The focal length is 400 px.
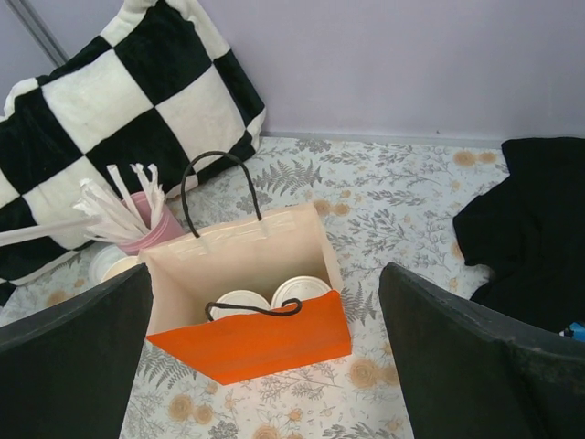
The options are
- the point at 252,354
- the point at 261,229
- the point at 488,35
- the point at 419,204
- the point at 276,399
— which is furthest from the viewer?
the point at 419,204

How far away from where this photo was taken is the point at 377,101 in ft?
2.60

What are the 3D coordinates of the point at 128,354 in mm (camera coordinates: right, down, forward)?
(-52, 43, 121)

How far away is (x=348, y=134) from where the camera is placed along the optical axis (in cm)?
87.1

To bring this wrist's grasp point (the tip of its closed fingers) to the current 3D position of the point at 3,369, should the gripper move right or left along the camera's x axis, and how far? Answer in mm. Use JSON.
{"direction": "left", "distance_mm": 38}

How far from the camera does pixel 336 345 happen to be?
55.2cm

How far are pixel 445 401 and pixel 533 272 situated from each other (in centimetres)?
57.2

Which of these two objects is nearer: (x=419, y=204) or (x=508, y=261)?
(x=508, y=261)

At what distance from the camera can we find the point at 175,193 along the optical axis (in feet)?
2.62

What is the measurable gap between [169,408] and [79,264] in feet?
1.25

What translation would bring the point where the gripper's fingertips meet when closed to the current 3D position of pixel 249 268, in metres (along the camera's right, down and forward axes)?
(-0.049, 0.047, 0.394)

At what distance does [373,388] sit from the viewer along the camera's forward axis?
58.0 centimetres

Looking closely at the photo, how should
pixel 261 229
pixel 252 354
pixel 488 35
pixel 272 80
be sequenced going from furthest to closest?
pixel 272 80
pixel 488 35
pixel 252 354
pixel 261 229

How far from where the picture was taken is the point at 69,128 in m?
0.65

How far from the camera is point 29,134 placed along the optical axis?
0.64 meters

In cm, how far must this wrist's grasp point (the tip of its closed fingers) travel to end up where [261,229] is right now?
33.0

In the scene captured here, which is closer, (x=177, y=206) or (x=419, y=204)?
(x=419, y=204)

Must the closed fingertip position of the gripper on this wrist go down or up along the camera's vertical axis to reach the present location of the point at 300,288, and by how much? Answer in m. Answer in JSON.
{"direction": "down", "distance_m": 0.072}

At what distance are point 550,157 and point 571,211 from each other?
0.14 metres

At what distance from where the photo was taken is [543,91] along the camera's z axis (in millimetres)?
699

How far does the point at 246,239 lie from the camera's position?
0.49 meters

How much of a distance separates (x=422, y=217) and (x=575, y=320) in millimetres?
268

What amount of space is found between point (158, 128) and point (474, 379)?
694 millimetres

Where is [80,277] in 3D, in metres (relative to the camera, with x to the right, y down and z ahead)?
(-0.437, 0.120, 0.785)

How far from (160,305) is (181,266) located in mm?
62

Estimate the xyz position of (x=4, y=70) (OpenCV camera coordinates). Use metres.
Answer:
(-0.594, -0.306, 0.772)
